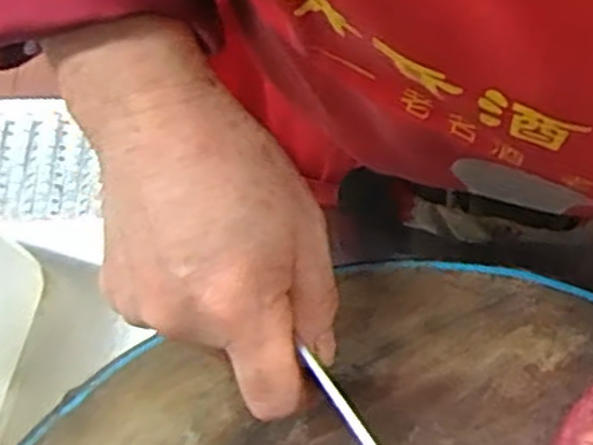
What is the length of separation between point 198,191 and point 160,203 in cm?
1.3

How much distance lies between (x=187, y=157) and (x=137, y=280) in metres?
0.045

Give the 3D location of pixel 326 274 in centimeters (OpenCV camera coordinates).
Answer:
(1.3, 1.9, 30.7)

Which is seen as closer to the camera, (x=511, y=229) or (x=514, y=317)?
(x=514, y=317)

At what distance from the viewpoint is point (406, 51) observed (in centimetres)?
22.8

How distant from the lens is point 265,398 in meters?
0.286

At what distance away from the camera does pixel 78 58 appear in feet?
0.967

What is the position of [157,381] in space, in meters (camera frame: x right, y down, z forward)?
(-0.055, 0.069, 0.377)

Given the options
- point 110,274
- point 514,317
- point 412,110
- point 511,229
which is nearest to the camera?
point 412,110

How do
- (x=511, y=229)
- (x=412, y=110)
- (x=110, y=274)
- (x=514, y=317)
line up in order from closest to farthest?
(x=412, y=110) → (x=110, y=274) → (x=514, y=317) → (x=511, y=229)

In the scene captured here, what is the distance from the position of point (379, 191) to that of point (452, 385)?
0.152 meters

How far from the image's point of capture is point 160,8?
29.4 centimetres

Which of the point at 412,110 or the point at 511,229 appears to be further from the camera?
the point at 511,229

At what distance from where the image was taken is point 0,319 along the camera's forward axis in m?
0.438

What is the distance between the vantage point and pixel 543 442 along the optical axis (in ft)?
1.081

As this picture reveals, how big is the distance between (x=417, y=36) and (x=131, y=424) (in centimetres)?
22.8

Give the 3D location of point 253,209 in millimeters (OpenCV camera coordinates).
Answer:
(-12, -4, 283)

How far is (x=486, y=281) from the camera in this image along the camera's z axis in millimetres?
358

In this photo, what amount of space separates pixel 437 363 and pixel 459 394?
0.016m

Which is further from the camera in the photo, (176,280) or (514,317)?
(514,317)

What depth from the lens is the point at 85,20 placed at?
28.8cm

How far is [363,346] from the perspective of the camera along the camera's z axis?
35.9 cm

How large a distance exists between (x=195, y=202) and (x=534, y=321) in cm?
15.6
